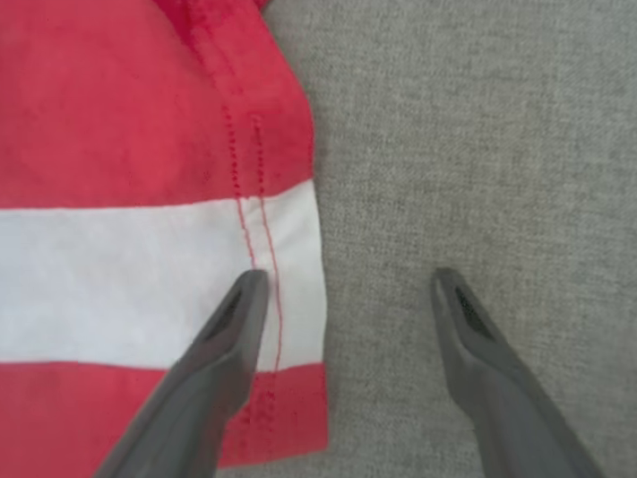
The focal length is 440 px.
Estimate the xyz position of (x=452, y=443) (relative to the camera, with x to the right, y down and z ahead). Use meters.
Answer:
(0.029, 0.044, 0.093)

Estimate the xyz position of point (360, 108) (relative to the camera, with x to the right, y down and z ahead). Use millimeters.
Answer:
(10, -32, 108)

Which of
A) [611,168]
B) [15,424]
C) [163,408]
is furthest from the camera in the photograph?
[15,424]

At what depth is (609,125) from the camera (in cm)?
9.2

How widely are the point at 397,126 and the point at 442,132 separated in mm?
11

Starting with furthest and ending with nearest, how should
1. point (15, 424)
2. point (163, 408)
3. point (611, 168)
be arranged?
point (15, 424) → point (611, 168) → point (163, 408)

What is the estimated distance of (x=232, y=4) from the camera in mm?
110

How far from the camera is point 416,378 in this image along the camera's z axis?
0.316 feet

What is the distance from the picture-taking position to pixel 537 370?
90 mm

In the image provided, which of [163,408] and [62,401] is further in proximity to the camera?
[62,401]

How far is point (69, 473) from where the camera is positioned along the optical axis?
10.8 centimetres

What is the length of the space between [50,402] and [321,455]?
67 millimetres

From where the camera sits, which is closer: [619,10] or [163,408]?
[163,408]

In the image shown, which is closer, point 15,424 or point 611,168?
point 611,168

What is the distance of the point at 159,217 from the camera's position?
0.105 meters

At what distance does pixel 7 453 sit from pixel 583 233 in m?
0.144

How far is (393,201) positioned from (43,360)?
0.303 feet

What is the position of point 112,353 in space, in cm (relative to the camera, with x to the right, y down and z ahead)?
(-4.9, 2.7, 10.9)

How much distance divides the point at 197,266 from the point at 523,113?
0.084 metres

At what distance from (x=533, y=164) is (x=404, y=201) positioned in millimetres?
30

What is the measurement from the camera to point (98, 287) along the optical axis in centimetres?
10.9

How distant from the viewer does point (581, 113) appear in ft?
0.310

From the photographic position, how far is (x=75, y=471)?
10.7 centimetres
